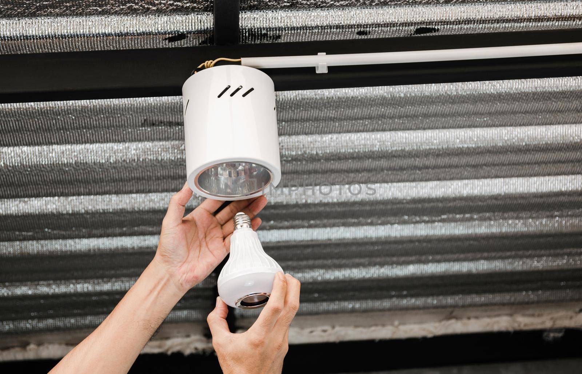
**Question:** I need the actual distance from the cylindrical lamp housing at x=231, y=132 to the spot at pixel x=532, y=71, not the on-screen one. (Unit: inches) Tell me briefly.
**Answer:** ~20.9 in

**Question:** How far does the spot at pixel x=532, y=71 lie from the point of view of this shot, in inches? Tell me briefly.
**Answer:** Close to 44.4 in.

**Question:** quick check: the cylindrical lamp housing at x=231, y=132 or the spot at pixel x=356, y=10 closer to cam? Tell me briefly.
**Answer:** Going with the cylindrical lamp housing at x=231, y=132.

**Question:** Depth of the spot at pixel x=102, y=108 from the viewer, in inches? Tell me briefly.
**Answer:** 50.6 in, roughly.

**Question:** Estimate the distance that separates the spot at pixel x=356, y=10 and the spot at pixel x=224, y=25. (Unit: inches) Tell me briefly.
**Answer:** Somewhere around 9.3 in.

**Question:** What's the distance to the spot at pixel x=224, y=25 from the camera position, in inches? Tell me briefly.
**Answer:** Roughly 42.0 in from the viewpoint.

